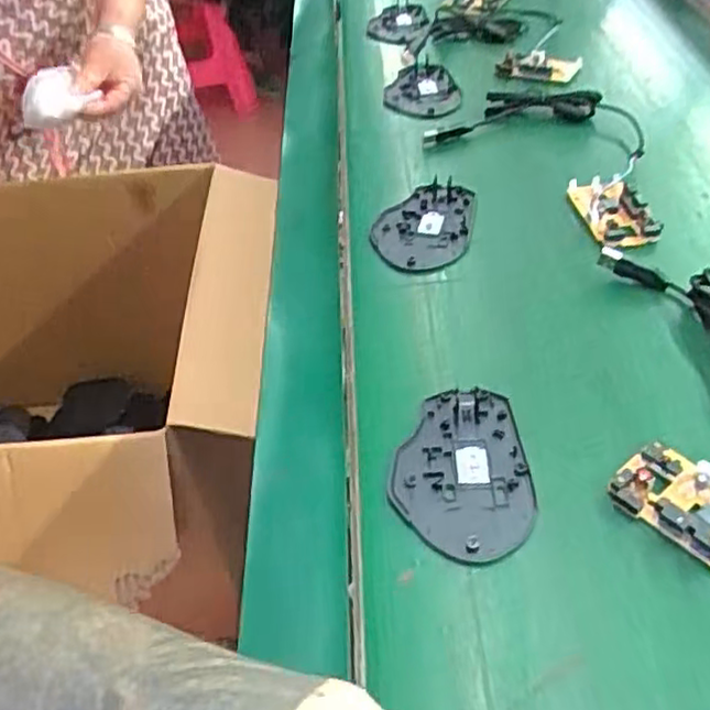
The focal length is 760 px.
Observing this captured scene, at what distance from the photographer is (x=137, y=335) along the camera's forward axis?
106.9 centimetres

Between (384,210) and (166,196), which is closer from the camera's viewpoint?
(384,210)

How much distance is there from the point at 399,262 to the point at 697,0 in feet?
2.02

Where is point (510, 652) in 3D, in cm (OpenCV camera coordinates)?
(6.9, 13.2, 34.3)

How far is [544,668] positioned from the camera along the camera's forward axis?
13.20 inches

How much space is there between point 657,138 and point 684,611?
44.7 centimetres

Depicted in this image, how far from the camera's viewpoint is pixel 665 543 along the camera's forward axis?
37.8 centimetres

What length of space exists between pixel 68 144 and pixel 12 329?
28.1 cm

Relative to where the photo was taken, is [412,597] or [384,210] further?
[384,210]

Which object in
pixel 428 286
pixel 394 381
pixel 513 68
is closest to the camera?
pixel 394 381

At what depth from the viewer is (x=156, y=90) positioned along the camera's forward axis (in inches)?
44.63

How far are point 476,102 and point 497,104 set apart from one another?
22mm

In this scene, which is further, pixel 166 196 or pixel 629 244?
pixel 166 196

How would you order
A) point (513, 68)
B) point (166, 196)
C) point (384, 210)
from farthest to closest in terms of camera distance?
1. point (166, 196)
2. point (513, 68)
3. point (384, 210)

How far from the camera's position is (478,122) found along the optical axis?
711 millimetres

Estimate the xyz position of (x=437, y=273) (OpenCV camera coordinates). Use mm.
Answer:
(59, -59, 549)

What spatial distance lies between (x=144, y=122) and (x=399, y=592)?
1.01 m

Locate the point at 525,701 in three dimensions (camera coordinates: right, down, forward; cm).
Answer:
(7.2, 14.6, 32.7)

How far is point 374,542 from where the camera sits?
39.2cm

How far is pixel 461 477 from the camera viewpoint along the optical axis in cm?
41.1

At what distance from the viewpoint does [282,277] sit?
0.59m

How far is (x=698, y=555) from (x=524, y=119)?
471 mm

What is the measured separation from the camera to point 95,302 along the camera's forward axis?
40.17 inches
